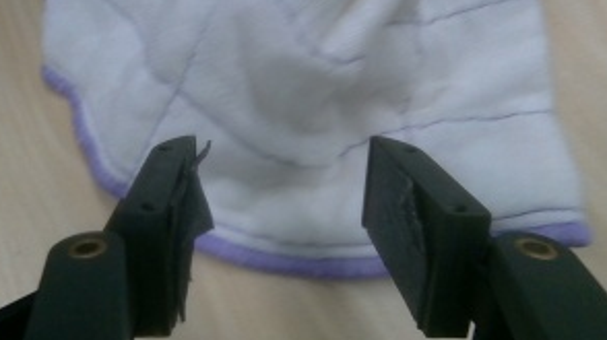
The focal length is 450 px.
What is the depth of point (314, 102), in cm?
14.2
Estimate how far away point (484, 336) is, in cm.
6.7
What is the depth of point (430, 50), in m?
0.165
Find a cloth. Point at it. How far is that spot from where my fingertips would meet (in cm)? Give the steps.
Where the fingertips would meet: at (276, 166), depth ≈ 11.2 cm
Cloth: at (281, 23), depth ≈ 13.2 cm
Forward = object depth - fingertip depth = 13.2 - 11.2 = 2.0 cm
Right of the fingertips ≈ 0.3 cm
Down from the fingertips ≈ -4.1 cm
Straight-line distance = sqrt(forward^2 + right^2 + down^2) = sqrt(2.0^2 + 0.3^2 + (-4.1)^2) = 4.6 cm
